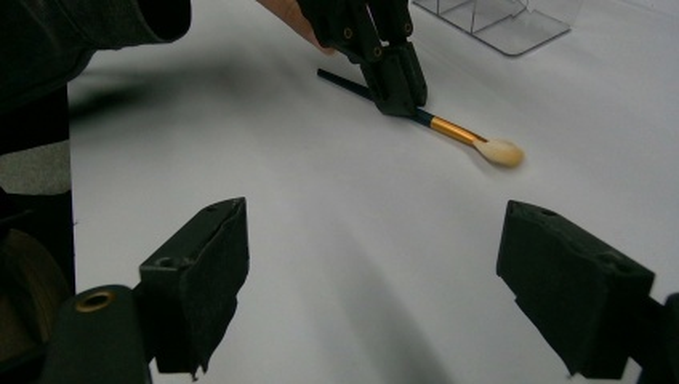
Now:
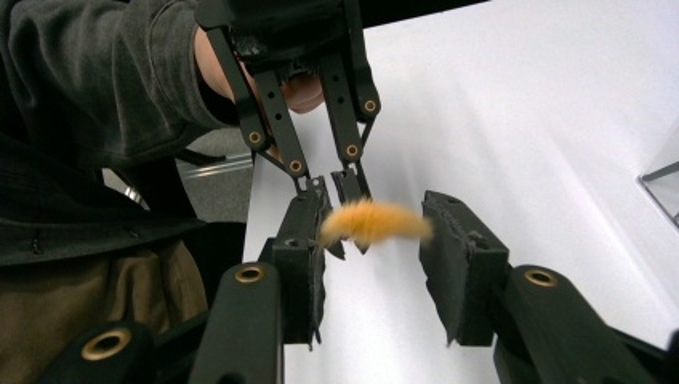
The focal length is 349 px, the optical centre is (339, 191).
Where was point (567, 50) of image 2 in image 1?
out of view
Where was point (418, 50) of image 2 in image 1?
out of view
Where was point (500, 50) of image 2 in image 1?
out of view
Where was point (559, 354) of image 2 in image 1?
on the gripper
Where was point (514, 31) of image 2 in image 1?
out of view
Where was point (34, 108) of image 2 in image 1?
out of view
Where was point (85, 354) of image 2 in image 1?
on the gripper
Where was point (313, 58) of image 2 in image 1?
out of view
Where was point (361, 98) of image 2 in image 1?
moved
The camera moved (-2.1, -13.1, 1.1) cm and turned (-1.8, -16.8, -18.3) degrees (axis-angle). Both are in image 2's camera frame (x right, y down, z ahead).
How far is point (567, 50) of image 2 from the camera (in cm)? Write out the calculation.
In image 1: out of view, so can't triangulate
Depth by eye ≈ 37.6 cm
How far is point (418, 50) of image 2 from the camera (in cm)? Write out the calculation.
In image 1: out of view, so can't triangulate
Depth by eye ≈ 43.4 cm
